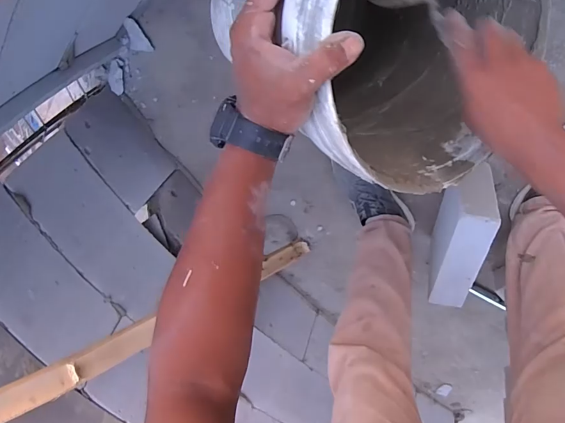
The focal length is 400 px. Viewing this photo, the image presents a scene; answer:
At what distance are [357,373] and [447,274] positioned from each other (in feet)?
0.887

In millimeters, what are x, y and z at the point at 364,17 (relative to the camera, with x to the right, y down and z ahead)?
(121, -321, 586)

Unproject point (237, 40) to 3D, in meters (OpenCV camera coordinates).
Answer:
(-0.040, -0.125, 0.276)

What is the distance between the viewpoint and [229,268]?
0.312 meters

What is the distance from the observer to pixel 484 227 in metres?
0.605

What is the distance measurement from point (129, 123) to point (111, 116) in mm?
54

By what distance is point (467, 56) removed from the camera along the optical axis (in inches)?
11.78

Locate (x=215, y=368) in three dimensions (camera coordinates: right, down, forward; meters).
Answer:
(-0.062, 0.128, 0.308)

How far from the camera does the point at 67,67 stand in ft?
2.334

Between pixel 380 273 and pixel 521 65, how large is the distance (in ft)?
1.690

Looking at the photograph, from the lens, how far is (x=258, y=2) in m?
0.264

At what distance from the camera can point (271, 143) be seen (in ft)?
1.019

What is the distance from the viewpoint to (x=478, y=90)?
0.297 metres

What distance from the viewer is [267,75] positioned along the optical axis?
0.885ft

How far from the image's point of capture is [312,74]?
0.246 meters
